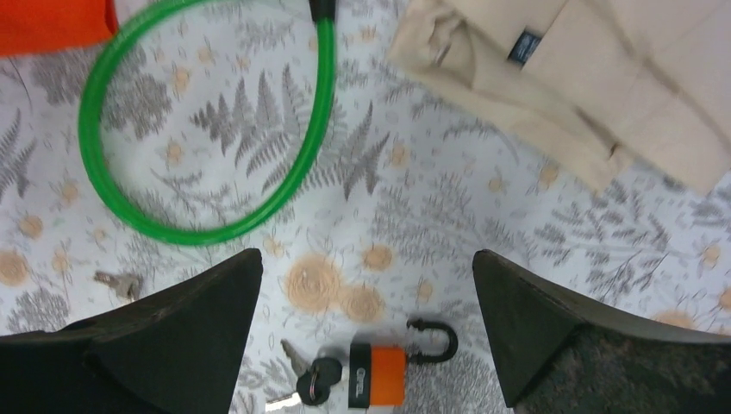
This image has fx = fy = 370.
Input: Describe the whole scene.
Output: Two dark gripper fingers reach over a pale surface with a leaf and flower pattern. Near them are an orange and black padlock and some keys, with a small metallic item off to the left. A curved green tube, a folded beige garment and part of something orange-red lie further up.
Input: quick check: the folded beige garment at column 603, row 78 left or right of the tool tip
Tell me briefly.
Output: Going by the photo, right.
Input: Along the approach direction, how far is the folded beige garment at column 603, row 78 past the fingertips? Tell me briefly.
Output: 14.0 cm.
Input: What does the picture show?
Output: It shows a gripper above a floral-patterned surface holding a padlock, keys, a green tube and folded beige cloth.
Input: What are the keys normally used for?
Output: Keys are normally used to open and close locks.
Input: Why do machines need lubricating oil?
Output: Oil reduces friction and wear between moving parts.
